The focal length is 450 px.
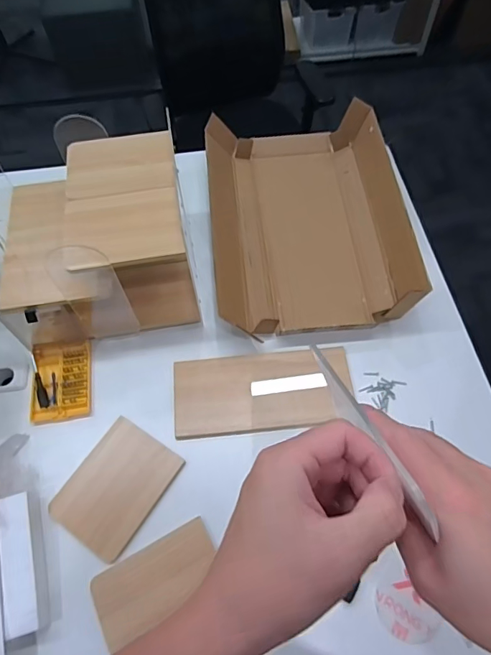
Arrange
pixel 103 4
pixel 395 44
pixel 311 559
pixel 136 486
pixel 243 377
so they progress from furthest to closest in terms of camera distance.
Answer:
pixel 395 44 → pixel 103 4 → pixel 243 377 → pixel 136 486 → pixel 311 559

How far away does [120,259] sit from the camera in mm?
845

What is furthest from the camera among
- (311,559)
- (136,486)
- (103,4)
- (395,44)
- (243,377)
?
(395,44)

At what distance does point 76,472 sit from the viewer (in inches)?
30.57

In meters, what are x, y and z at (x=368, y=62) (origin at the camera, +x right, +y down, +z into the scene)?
(0.659, -1.416, 2.383)

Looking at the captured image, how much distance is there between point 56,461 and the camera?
31.90 inches

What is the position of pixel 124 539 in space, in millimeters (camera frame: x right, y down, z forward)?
(-200, 350, 738)

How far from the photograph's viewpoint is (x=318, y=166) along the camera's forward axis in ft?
3.725

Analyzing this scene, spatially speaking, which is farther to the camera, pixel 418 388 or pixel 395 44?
pixel 395 44

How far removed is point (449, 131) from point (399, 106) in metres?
0.262

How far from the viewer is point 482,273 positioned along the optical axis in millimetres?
1777

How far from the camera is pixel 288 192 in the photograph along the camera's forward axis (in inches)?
43.71

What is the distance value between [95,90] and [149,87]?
287 mm

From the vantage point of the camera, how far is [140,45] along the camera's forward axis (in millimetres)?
2145

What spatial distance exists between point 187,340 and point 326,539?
2.382 feet

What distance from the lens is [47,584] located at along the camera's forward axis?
0.706m

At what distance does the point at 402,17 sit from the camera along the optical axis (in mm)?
2234

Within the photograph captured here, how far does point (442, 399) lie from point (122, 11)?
87.67 inches

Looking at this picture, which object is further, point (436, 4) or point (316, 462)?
point (436, 4)

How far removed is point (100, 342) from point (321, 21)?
2.225 meters

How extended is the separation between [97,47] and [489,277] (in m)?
2.084

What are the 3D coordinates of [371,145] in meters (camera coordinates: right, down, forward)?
(0.294, -0.425, 1.039)

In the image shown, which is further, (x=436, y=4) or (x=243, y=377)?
(x=436, y=4)
